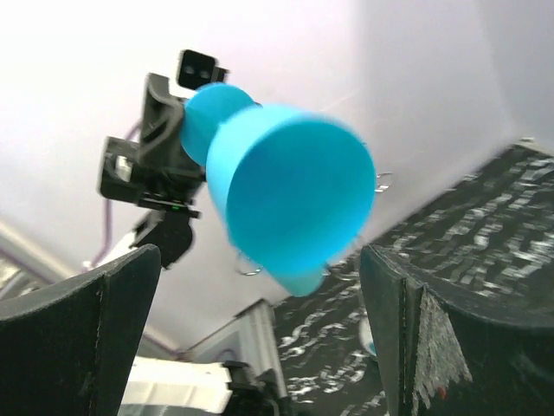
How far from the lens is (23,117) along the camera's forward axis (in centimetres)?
60.2

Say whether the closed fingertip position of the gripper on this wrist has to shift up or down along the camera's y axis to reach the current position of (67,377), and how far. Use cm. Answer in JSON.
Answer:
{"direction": "down", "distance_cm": 2.3}

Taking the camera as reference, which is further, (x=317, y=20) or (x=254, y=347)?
(x=254, y=347)

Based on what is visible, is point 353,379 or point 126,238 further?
point 353,379

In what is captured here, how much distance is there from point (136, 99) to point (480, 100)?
718mm

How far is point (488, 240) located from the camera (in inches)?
25.19

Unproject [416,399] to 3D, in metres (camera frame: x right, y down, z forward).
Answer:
(0.038, 0.052, 0.093)

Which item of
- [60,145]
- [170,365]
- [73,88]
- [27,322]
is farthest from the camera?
[60,145]

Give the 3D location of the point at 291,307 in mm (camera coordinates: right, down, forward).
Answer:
(33, 232, 823)

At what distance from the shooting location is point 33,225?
2.295 feet

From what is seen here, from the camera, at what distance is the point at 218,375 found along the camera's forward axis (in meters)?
0.558

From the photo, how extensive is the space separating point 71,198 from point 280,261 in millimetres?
669

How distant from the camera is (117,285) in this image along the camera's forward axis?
105mm

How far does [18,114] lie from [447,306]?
2.449 feet

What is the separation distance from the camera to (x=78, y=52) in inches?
22.45

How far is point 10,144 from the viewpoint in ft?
2.029

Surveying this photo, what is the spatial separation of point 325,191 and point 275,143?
0.124 feet

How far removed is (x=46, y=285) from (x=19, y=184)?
0.221 metres

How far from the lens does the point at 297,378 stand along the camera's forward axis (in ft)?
2.198

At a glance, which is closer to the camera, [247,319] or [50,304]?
[50,304]

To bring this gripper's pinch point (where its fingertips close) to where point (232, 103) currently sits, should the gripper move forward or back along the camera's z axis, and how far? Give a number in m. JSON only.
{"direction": "forward", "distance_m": 0.132}

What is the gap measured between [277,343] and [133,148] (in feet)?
1.807

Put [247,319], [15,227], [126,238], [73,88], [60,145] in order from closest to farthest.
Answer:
[126,238] < [73,88] < [60,145] < [15,227] < [247,319]

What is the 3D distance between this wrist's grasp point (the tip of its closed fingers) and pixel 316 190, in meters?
0.049

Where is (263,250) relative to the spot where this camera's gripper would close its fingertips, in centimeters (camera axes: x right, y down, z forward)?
(0.1, 0.3, 1.9)

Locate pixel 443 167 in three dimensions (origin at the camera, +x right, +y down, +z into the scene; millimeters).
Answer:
(395, -104, 807)

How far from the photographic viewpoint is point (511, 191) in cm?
68.9
